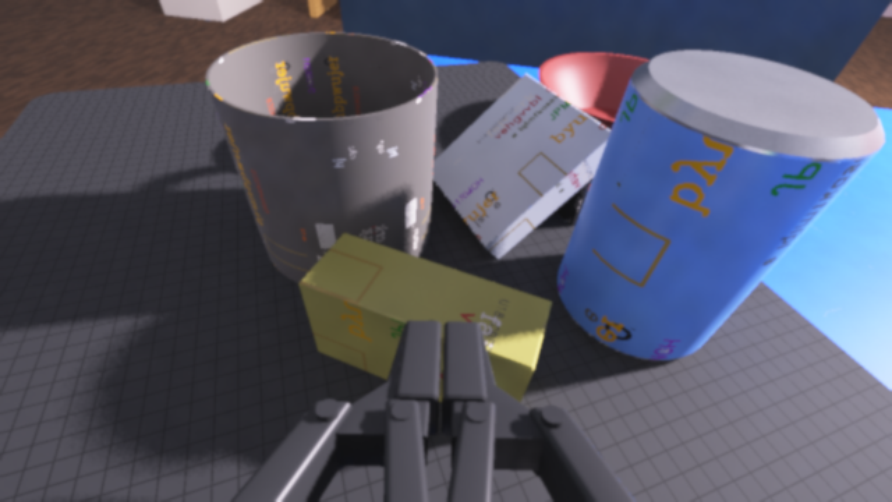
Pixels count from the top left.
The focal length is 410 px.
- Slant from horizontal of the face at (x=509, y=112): 39 degrees
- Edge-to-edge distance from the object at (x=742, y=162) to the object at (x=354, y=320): 0.033 m
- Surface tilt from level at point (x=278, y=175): 90 degrees
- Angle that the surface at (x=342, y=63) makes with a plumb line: 0 degrees
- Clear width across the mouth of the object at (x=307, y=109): 0.090 m
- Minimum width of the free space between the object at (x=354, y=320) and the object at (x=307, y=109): 0.007 m
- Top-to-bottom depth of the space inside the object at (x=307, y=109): 0.082 m
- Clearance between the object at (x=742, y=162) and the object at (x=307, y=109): 0.071 m
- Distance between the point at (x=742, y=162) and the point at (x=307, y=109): 0.199 m
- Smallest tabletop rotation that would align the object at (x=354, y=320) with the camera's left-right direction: 22 degrees
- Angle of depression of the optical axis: 44 degrees
